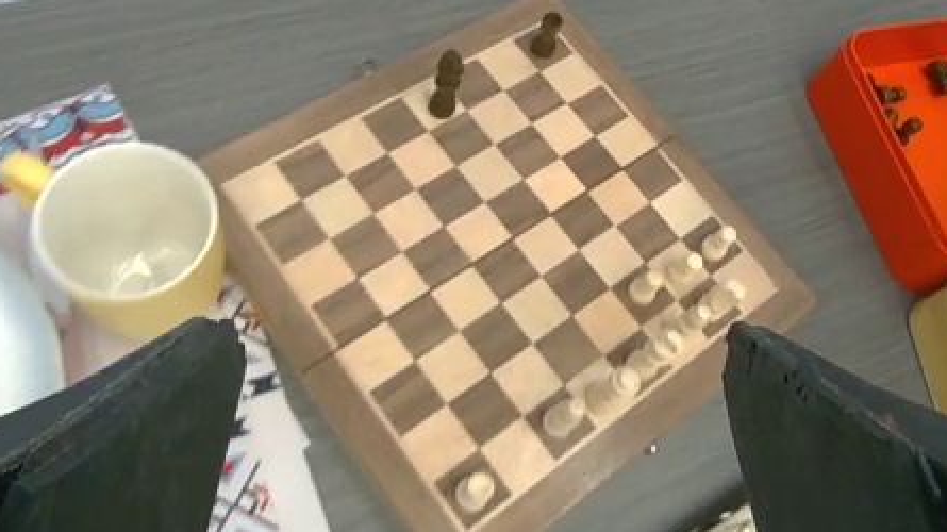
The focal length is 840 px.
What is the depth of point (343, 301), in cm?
47.0
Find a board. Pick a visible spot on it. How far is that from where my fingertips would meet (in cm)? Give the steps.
Where the fingertips would meet: at (481, 341), depth ≈ 14.9 cm
Board: at (439, 271), depth ≈ 48.8 cm
Ahead = object depth - fingertip depth = 48.8 - 14.9 = 33.9 cm
Right of the fingertips ≈ -3.2 cm
Down from the fingertips ≈ 0.1 cm
Distance = sqrt(ahead^2 + right^2 + down^2) = sqrt(33.9^2 + (-3.2)^2 + 0.1^2) = 34.1 cm
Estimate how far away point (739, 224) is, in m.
0.543
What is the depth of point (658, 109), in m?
0.601
